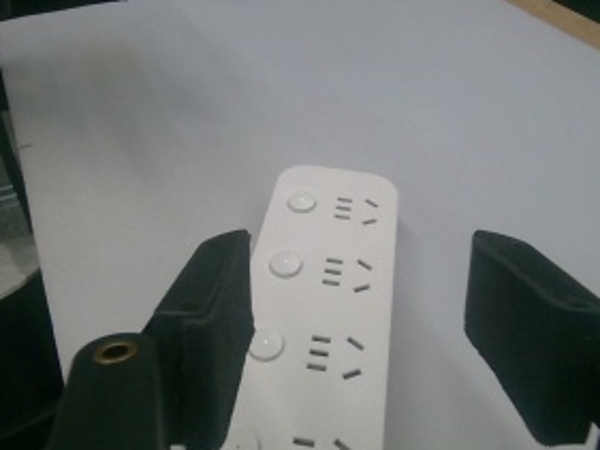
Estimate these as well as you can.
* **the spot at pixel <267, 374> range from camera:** 18 cm
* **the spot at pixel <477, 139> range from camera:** 34 cm
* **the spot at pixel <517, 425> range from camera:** 20 cm
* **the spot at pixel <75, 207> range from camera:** 28 cm
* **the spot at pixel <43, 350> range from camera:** 26 cm
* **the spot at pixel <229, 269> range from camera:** 8 cm
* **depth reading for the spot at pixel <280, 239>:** 23 cm
